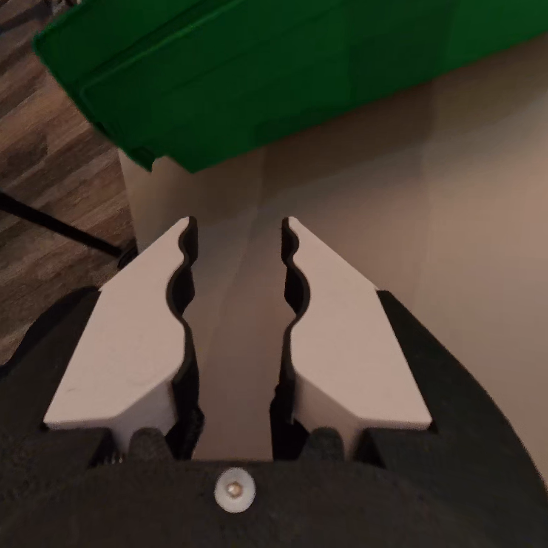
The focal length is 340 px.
range to the bins at (273, 44) ... 15.7 cm
measured depth of the beige table at (450, 286) ... 19.8 cm
estimated 3D distance, the bins at (273, 44) to the beige table at (450, 286) ... 15.5 cm
spatial distance pixel (292, 441) to pixel (75, 219) ... 138.3 cm
more remote of pixel (75, 219) and pixel (46, 351) ... pixel (75, 219)
measured depth of pixel (292, 441) ... 20.2 cm
pixel (240, 500) depth (from camera) ... 5.5 cm
